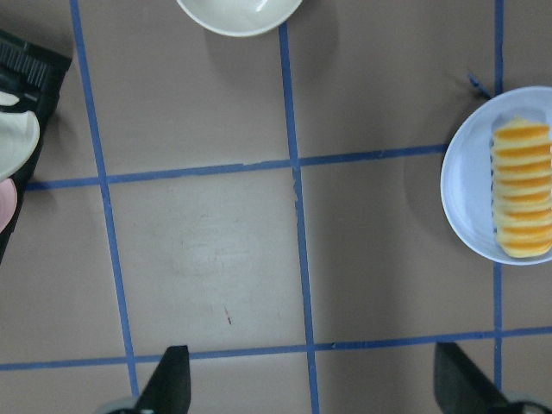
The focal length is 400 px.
Is the bread at [520, 151] left or right of the gripper, and by how much (centimetres)? No need to be exact. Use signs: + is right. 25
What is the depth gap between the gripper fingertips and the bread at [520, 151], along the approach direction only (centimetres)? No need to be exact. 29
How much up-down offset separates the bread at [520, 151] from the TCP's approach line in the tool frame (centimetres)? No need to be exact. Use signs: + is up. 9
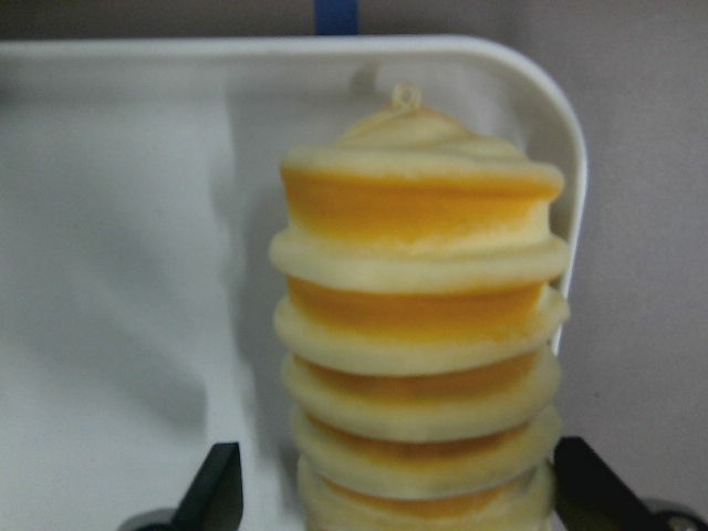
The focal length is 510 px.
Is the white tray at [144, 146] left or right of the gripper, and by how much (centimetres)? No need to be exact. Positive means right. -6
How much up-down offset separates the white tray at [144, 146] from the TCP's approach line in the tool frame (centimetres)? No need to be exact. Use signs: + is up. 9
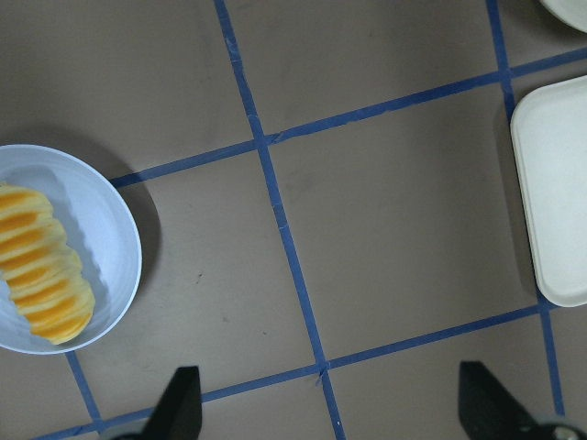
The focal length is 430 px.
Is the bread at [51, 293] left or right of the gripper, and by how much (centimetres)? No need to be exact. Use signs: + is right. -23
How much up-down offset separates the white tray at [548, 121] from the TCP's approach line in the tool frame (centimetres)? No need to be exact. Use signs: + is up. 12
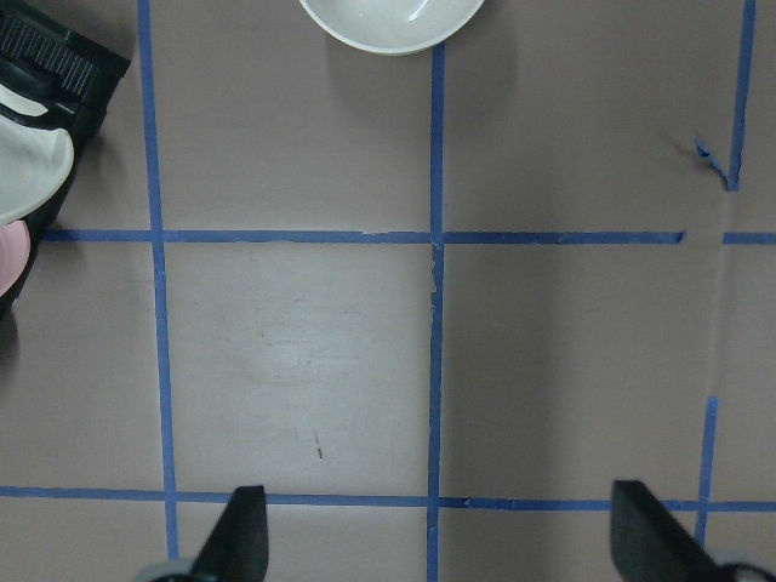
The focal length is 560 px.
Is the pink plate at [15, 237] left or right of the gripper, and by how much (centimetres)? No need to be exact. Use signs: + is right. -32
How much up-down offset separates the pink plate at [15, 237] from the TCP's approach line in the tool frame (centimetres)? No need to be exact. Count up as positive. 7
